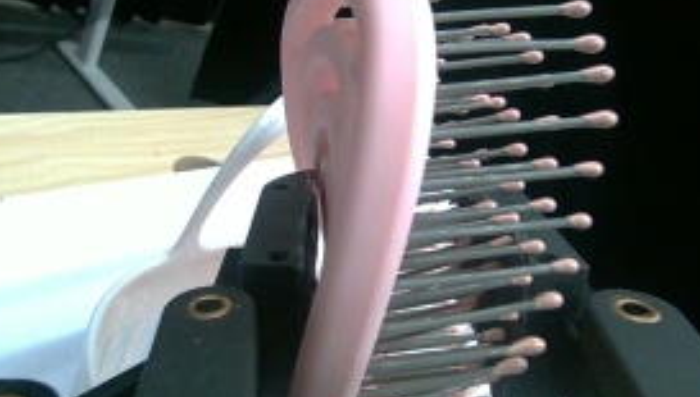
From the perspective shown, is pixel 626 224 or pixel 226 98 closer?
pixel 626 224

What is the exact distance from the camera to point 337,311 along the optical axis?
66 millimetres

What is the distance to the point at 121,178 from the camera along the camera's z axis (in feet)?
1.140

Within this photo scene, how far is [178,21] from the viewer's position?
2316mm

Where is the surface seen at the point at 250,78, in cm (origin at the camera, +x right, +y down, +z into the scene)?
(-29.5, -35.4, 162.2)

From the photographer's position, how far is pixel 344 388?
0.070 meters

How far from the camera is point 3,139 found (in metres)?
0.327

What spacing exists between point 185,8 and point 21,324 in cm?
228.8

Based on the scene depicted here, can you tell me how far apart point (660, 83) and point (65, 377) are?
123.1 centimetres

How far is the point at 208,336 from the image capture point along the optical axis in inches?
2.61

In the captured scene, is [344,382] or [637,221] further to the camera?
[637,221]

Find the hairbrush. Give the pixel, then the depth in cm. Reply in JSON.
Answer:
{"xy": [360, 195], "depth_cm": 6.2}

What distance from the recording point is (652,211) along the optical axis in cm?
119.1

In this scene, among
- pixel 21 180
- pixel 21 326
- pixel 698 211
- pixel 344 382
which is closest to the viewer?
pixel 344 382

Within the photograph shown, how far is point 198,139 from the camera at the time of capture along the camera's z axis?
1.401ft

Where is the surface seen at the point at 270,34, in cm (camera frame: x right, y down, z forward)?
(-22.5, -46.2, 155.1)

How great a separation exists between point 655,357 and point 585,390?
0.014 m

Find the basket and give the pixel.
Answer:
[180,272]

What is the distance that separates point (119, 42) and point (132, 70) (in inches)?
8.18
